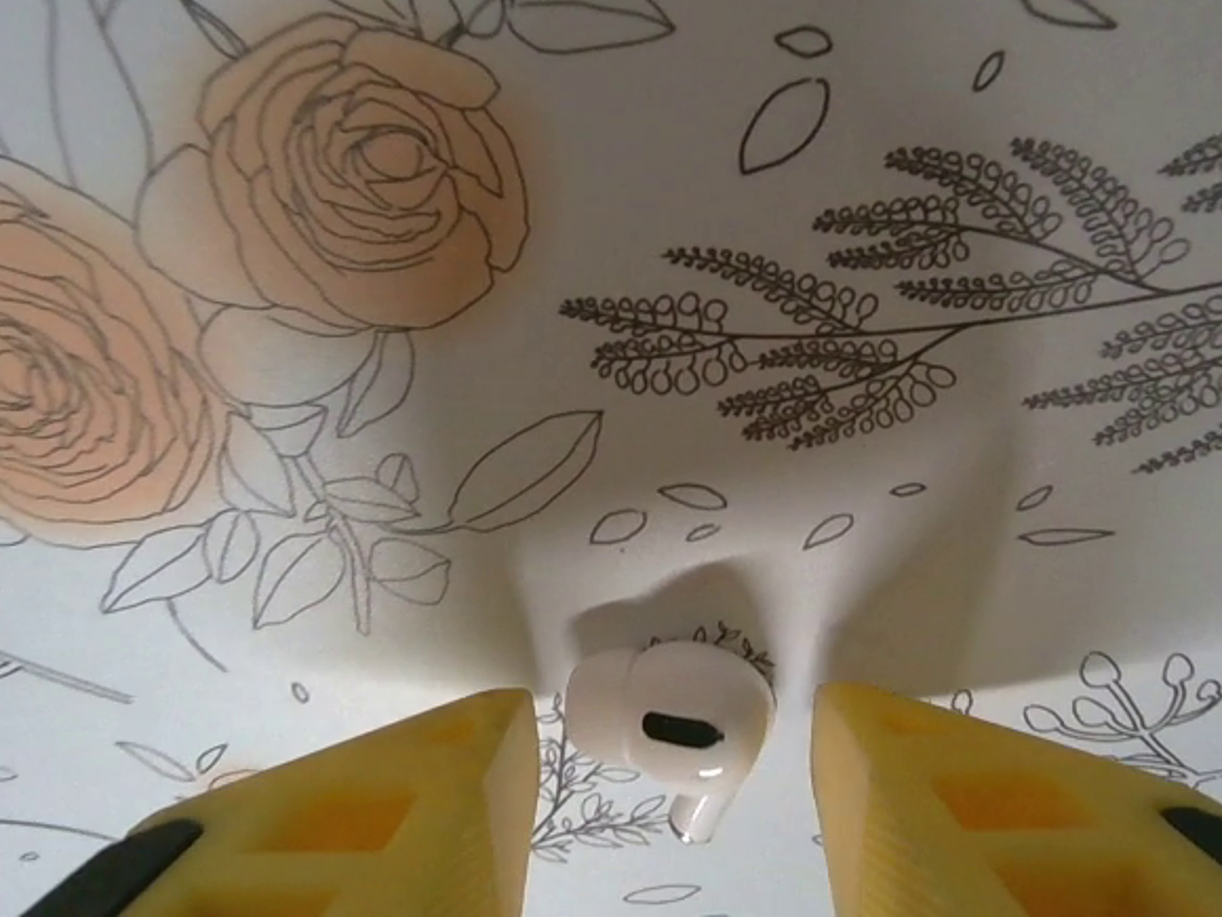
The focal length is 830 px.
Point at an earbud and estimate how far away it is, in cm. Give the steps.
Location: (675, 711)
Edge pixels: (603, 653), (745, 776)
Size in pixels = sqrt((745 - 603)^2 + (776 - 653)^2) = 188 px
Actual size: about 2.0 cm
Distance = focal length * actual size / size in pixels = 830 * 2.0 / 188 = 8.8 cm
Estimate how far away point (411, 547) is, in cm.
8.7
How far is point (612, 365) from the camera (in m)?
0.07
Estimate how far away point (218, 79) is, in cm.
6.3
